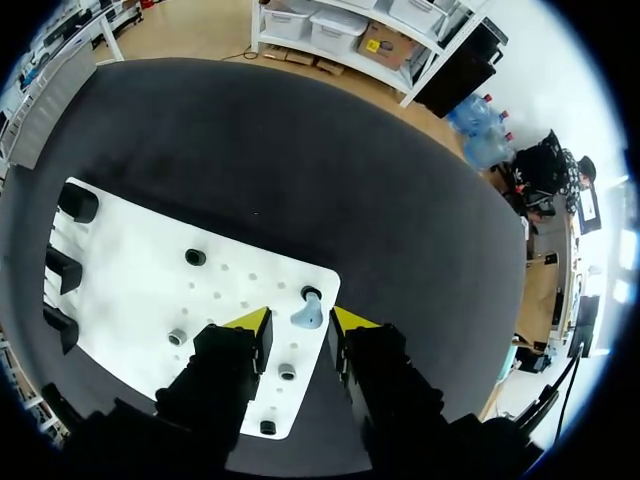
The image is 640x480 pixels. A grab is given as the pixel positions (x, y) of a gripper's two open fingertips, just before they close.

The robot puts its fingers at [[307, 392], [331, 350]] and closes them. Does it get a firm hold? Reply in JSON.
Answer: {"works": false, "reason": "misses"}

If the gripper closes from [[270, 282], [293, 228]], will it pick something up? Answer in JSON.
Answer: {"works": false, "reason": "misses"}

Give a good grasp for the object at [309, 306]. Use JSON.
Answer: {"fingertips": [[280, 290], [329, 316]]}

